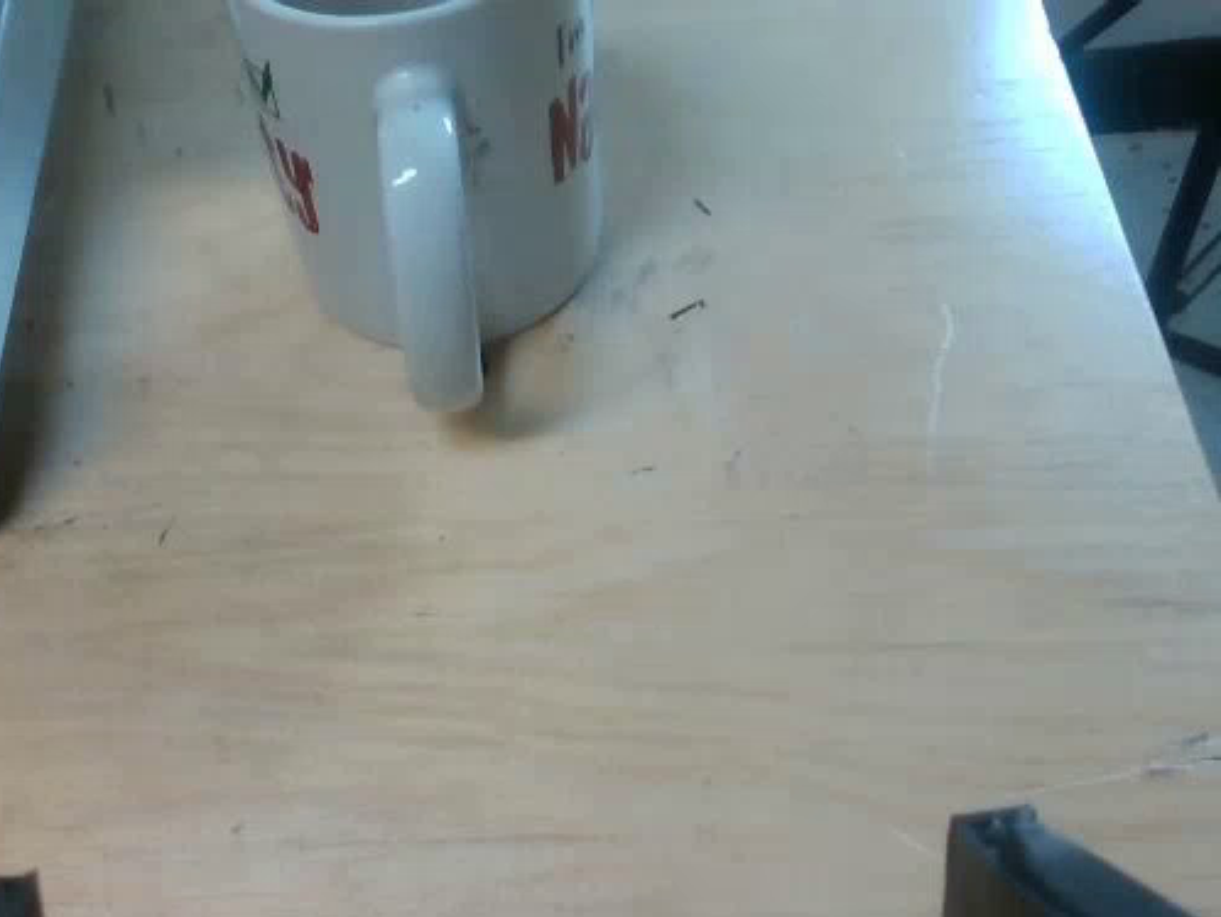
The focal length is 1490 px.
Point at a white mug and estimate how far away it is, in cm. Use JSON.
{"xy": [427, 123], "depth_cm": 30.0}
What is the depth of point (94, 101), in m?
0.449
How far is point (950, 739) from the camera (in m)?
0.302
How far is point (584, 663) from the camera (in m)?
0.322
